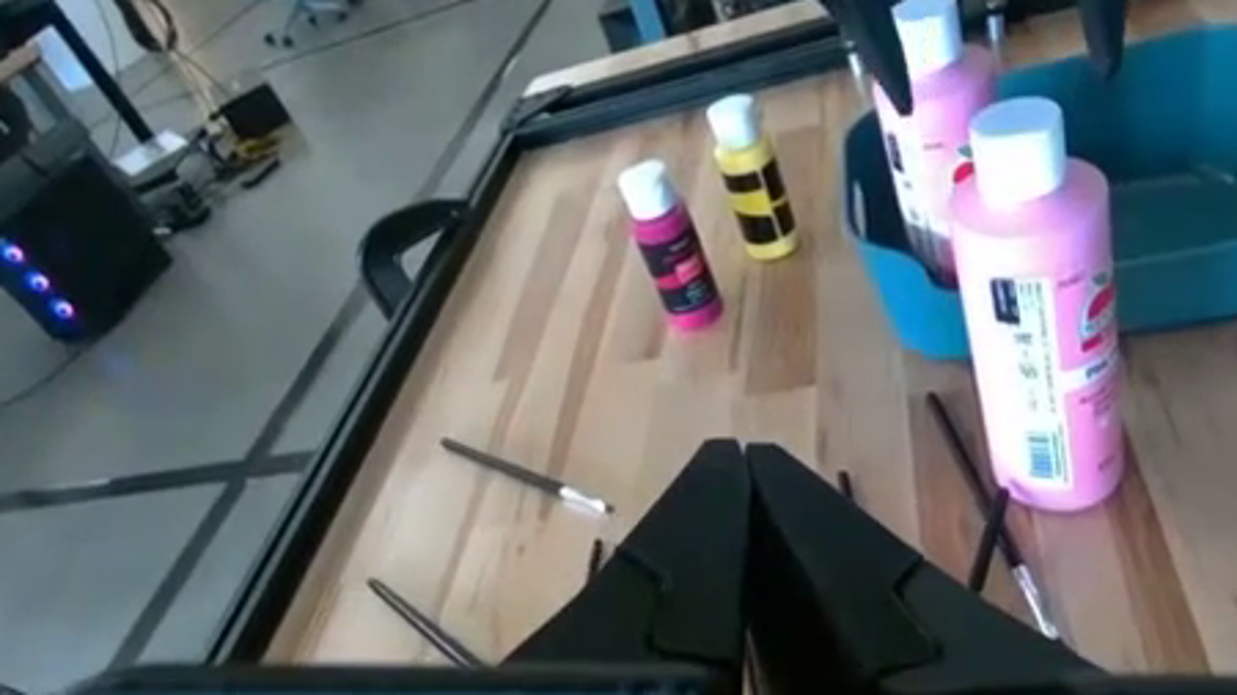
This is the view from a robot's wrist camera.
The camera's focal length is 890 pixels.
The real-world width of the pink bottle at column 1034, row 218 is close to 47 millimetres.
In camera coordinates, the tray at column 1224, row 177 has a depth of 454 millimetres.
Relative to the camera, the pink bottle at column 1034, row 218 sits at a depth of 271 millimetres.
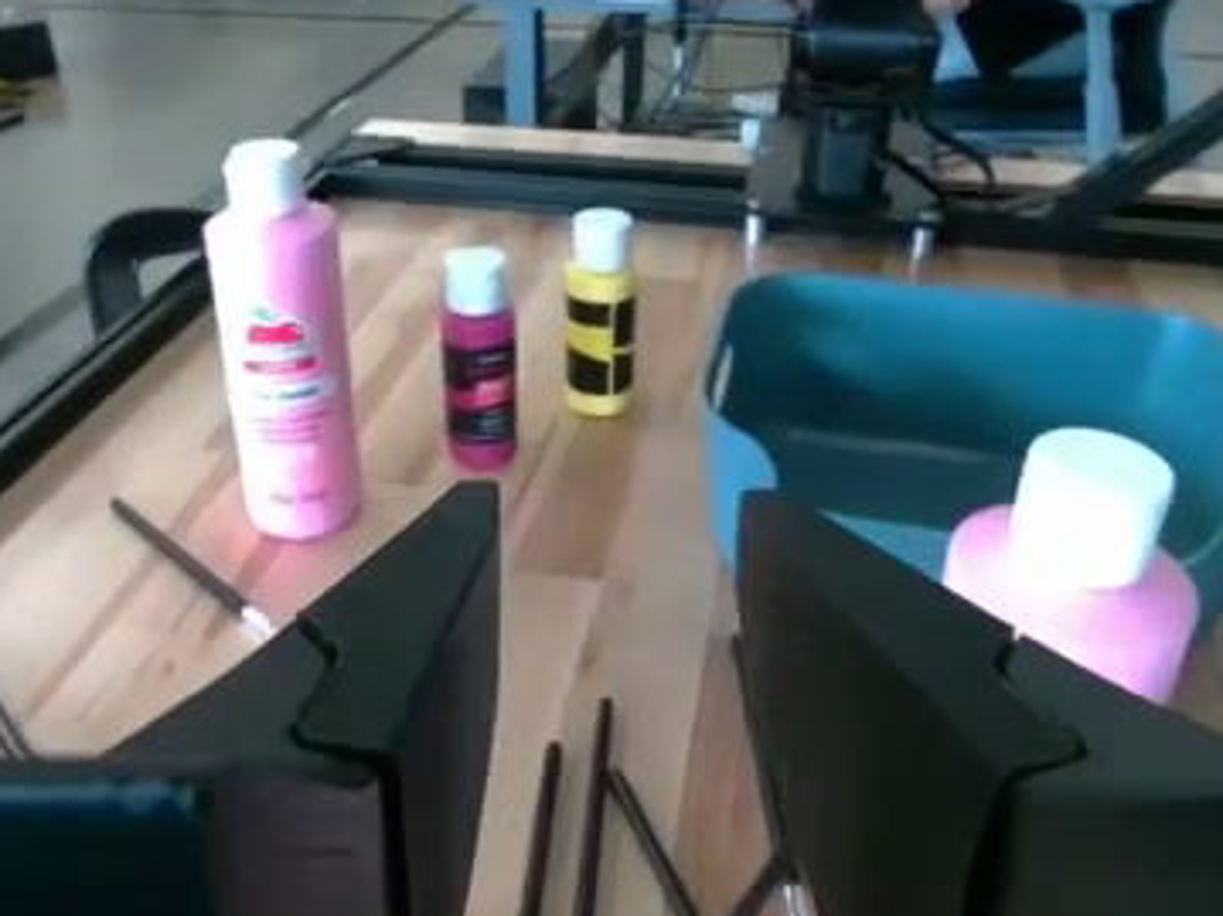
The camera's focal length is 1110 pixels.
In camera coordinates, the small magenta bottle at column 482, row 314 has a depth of 473 millimetres.
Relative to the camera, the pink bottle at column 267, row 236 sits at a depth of 402 millimetres.
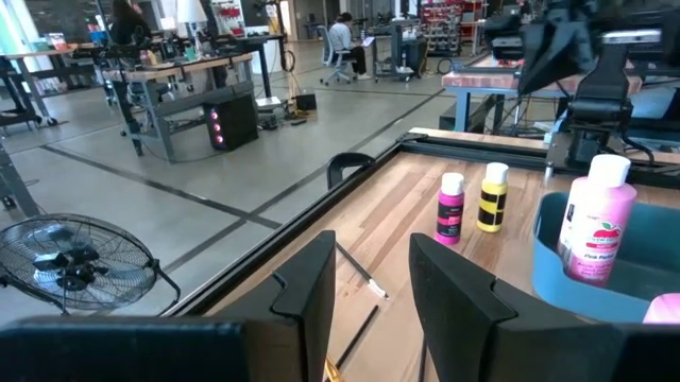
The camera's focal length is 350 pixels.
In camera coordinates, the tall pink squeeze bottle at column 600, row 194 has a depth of 306 millimetres.
